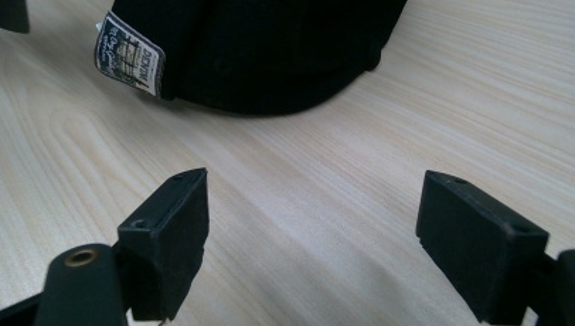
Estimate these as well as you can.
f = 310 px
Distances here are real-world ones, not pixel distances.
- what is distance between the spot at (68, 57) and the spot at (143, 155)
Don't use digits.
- Twelve centimetres.
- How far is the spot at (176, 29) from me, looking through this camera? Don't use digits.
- Thirteen centimetres.
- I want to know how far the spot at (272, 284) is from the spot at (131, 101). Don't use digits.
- Fourteen centimetres.
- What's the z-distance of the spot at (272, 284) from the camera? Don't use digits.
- Twelve centimetres.
